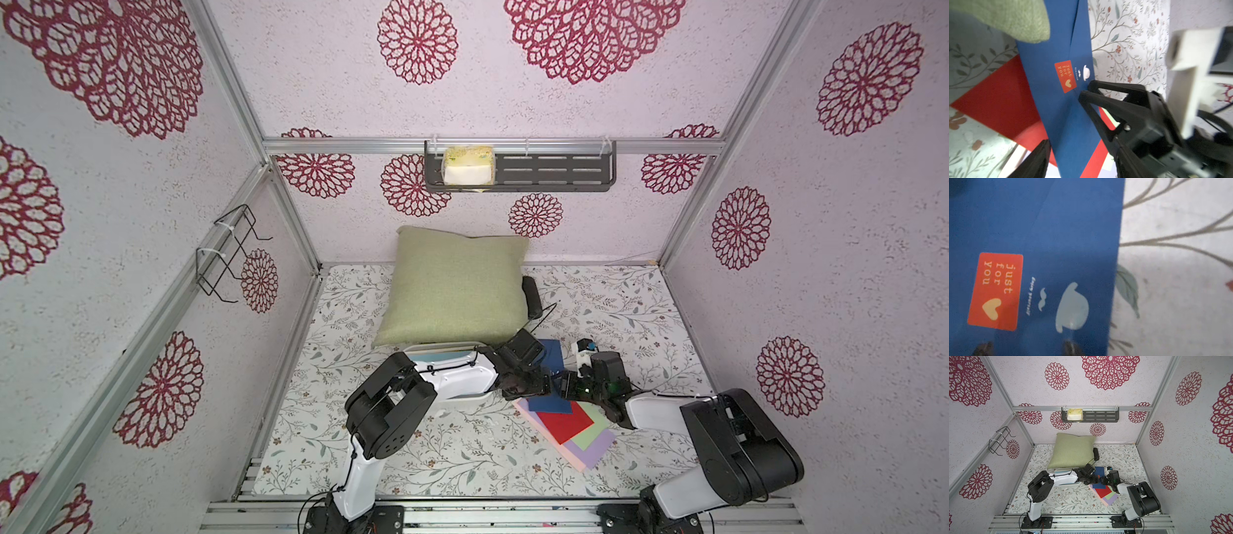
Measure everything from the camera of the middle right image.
(1) Give me the depth of the white bowler hat at 1072,308. Use centimetres. A rough figure will do.
Solution: 11
(2) Depth of the surface at 1179,337 from the viewer? Use centimetres. A rough figure will do.
Solution: 10
(3) The surface at 1206,317 — depth? Use centimetres. A rough figure will do.
Solution: 10
(4) How far from the camera would you say the orange-red sticker at 995,292 is? Use centimetres. A rough figure will do.
Solution: 12
(5) I'd like the distance from the camera to the surface at 1079,346. Use centimetres. A rough figure will do.
Solution: 11
(6) Compute the depth of the surface at 1078,324 in camera coordinates. Use centimetres. A rough figure will do.
Solution: 11
(7) Work out how far the surface at 1215,349 is from the camera's viewpoint. Use centimetres. A rough figure will do.
Solution: 10
(8) I want to know how far the orange-red sticker at 995,292 is from the surface at 1079,346. Use centimetres. A rough figure will do.
Solution: 5
